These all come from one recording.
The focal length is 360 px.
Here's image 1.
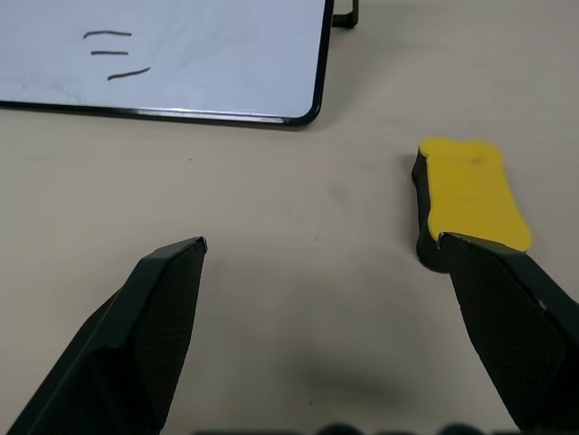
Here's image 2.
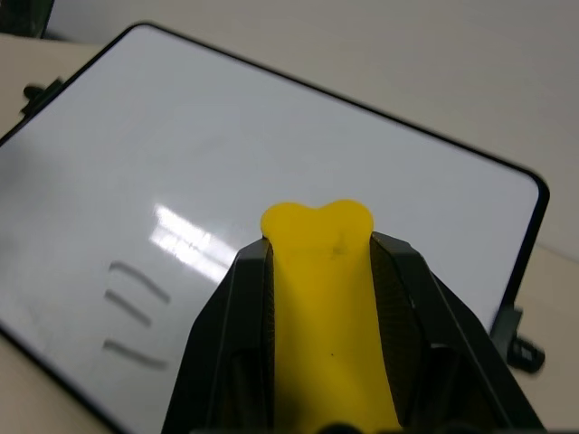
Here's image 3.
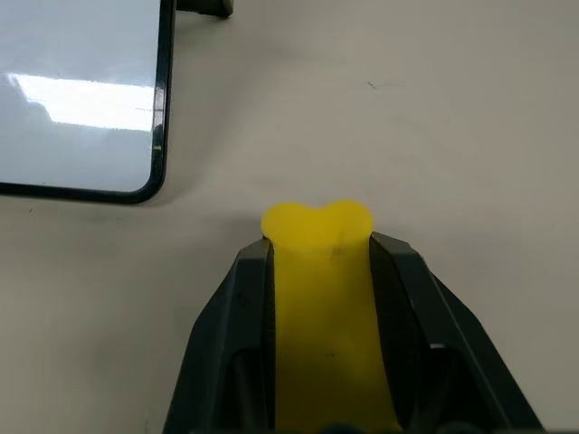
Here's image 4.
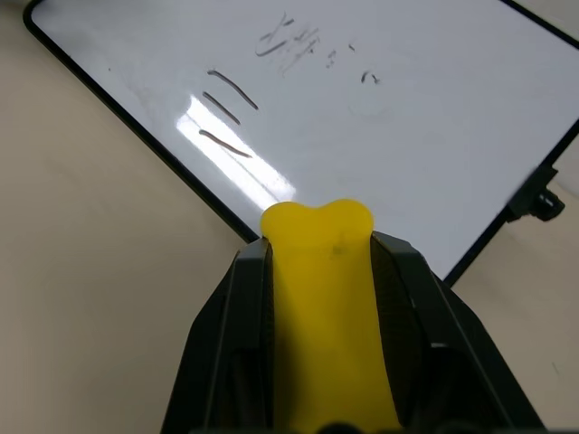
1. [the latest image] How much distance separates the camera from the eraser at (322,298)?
approx. 9.1 cm
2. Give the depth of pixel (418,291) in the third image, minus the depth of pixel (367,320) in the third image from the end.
-2.2 cm
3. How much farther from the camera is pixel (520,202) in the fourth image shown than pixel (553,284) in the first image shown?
10.6 cm
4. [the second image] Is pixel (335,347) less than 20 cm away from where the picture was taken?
yep
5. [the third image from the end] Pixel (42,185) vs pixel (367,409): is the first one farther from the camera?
yep
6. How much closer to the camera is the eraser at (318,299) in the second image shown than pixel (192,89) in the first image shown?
12.8 cm
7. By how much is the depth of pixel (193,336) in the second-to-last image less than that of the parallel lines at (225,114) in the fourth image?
12.5 cm
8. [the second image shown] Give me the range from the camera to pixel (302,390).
approx. 8.4 cm
